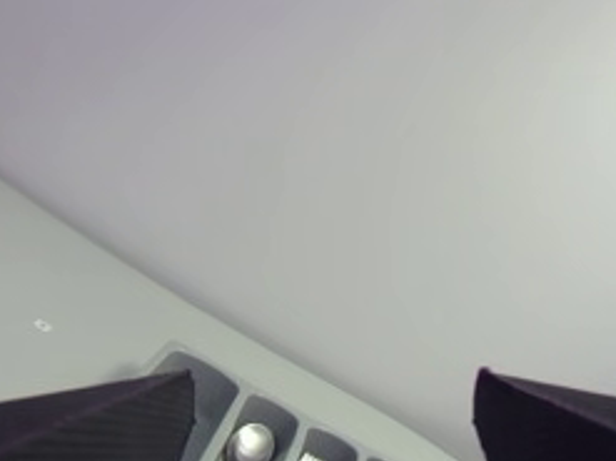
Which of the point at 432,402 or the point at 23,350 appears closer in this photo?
the point at 23,350

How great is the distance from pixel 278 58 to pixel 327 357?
42.5 centimetres

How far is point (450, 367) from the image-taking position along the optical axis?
78.3 centimetres

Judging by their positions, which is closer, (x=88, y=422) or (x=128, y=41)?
(x=88, y=422)

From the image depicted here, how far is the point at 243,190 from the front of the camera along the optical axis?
2.550 ft

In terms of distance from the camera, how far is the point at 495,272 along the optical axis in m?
0.755

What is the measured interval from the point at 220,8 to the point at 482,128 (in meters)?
0.396

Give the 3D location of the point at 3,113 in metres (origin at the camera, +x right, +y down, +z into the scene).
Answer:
(-0.489, -0.188, 0.803)

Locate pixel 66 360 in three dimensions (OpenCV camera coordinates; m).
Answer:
(-0.237, 0.125, 0.508)

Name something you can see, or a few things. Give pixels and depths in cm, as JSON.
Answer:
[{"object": "shiny metal spoon", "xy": [245, 449], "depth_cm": 49.1}]

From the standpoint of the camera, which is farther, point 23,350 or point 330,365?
point 330,365

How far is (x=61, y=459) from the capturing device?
0.199 ft

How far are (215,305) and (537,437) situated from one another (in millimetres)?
750

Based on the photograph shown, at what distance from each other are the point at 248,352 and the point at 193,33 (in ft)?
1.463

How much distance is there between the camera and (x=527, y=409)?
0.279 feet

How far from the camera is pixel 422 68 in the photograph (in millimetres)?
725

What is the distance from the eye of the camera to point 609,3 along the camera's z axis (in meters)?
0.677

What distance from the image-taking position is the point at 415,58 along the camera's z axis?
0.724 metres
